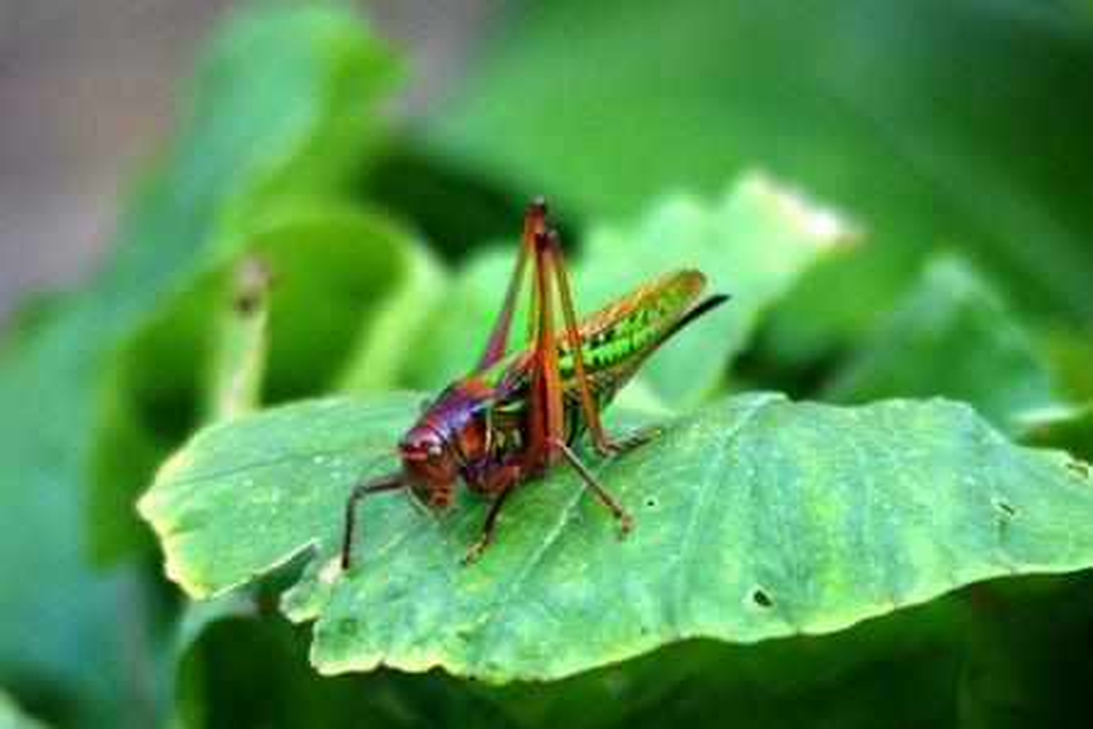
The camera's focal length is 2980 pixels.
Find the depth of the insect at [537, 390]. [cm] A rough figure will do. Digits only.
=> 21
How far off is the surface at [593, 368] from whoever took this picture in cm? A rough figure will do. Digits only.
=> 21
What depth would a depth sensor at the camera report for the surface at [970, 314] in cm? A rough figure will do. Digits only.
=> 25
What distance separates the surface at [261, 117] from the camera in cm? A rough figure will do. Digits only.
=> 30
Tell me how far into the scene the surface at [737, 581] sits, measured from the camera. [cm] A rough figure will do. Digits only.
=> 18
